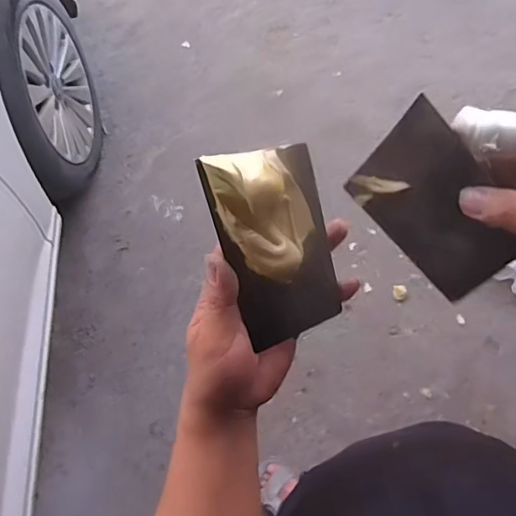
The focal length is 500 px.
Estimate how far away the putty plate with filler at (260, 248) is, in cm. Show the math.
Endpoints: (244, 151), (299, 335)
Actual size ≈ 12.3 cm
Apparent size = √((299 − 244)² + (335 − 151)²) = 192 px
Distance = focal length × actual size ÷ apparent size = 500 × 12.3 ÷ 192 = 32.0 cm
